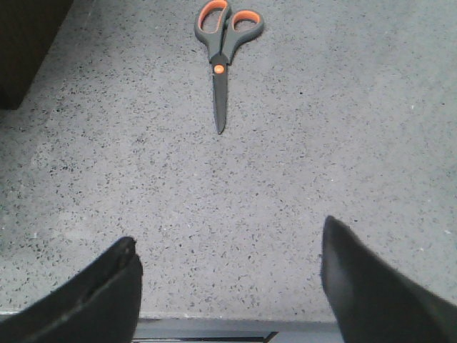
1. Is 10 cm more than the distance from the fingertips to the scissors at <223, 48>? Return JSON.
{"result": false}
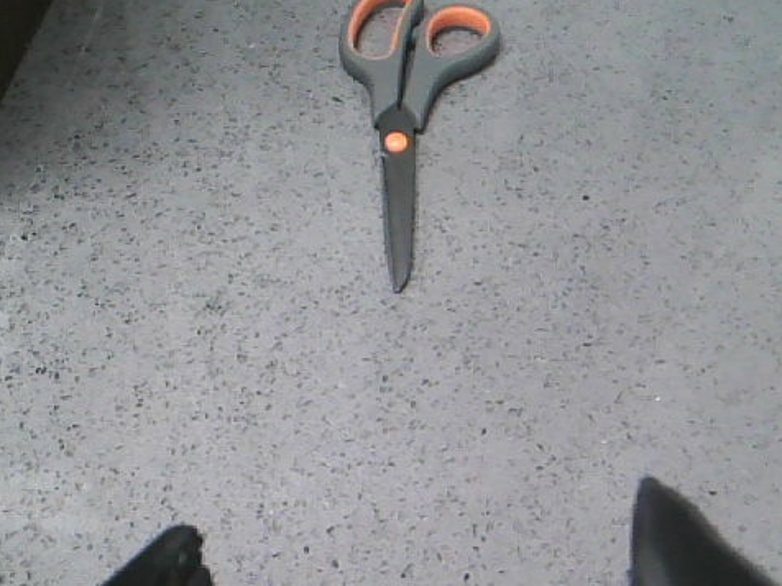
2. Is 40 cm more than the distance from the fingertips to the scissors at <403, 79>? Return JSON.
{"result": true}
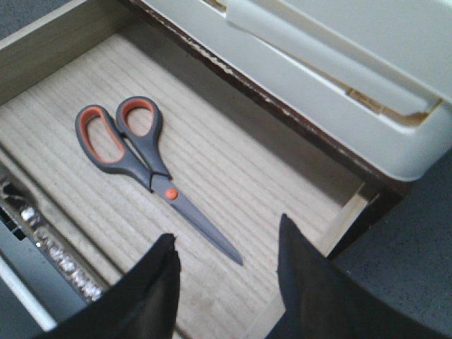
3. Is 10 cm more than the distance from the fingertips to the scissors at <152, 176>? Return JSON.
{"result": false}
